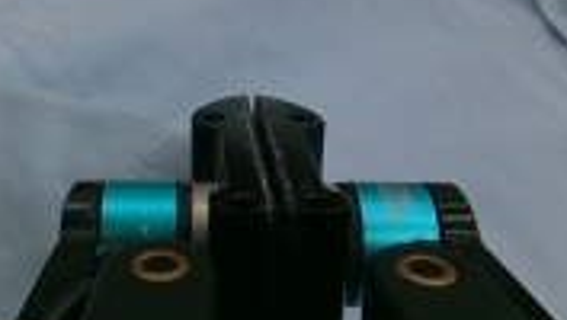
what is the distance from camera to the point at [507, 241] minus the distance to the point at [293, 260]
a) 130 mm b) 84 mm
=> a
What's the distance to the point at [88, 14] from the camera position?
a) 106 mm b) 492 mm c) 228 mm d) 1061 mm
=> c
distance camera the point at [478, 30]
a) 259 mm b) 531 mm c) 2230 mm d) 1088 mm
=> a
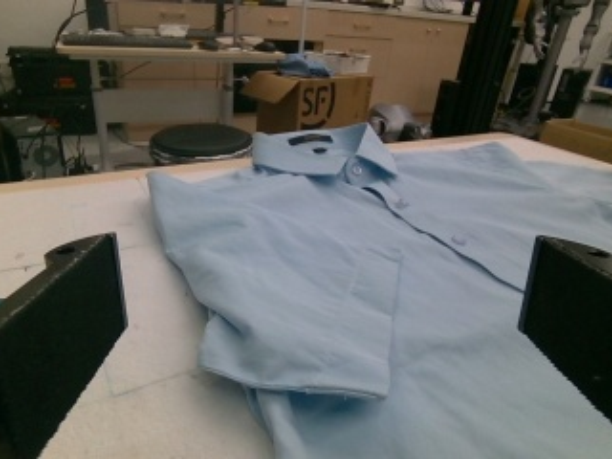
what is the distance from camera to the point at [209, 121] minus the distance to the point at [584, 425]
a) 5579 mm b) 3861 mm c) 1849 mm d) 2672 mm
=> c
What's the distance to the point at [308, 211] from the camera position?
a) 360 mm b) 956 mm c) 586 mm d) 221 mm
=> a
distance camera the point at [127, 230]
a) 459 mm b) 311 mm
=> b
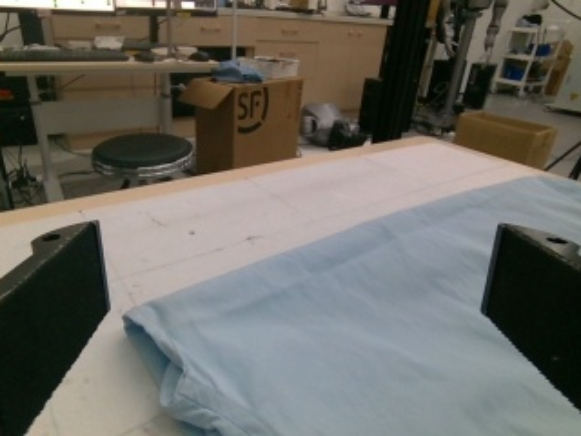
what is the distance from camera to the point at [304, 129] minus the distance to the point at [418, 351]
a) 1219 mm b) 304 mm c) 2440 mm d) 609 mm
=> c
What's the distance to the point at [82, 215] from the camera position?
a) 255 mm b) 377 mm
=> b
distance camera the point at [84, 55]
a) 3005 mm b) 1403 mm
=> b
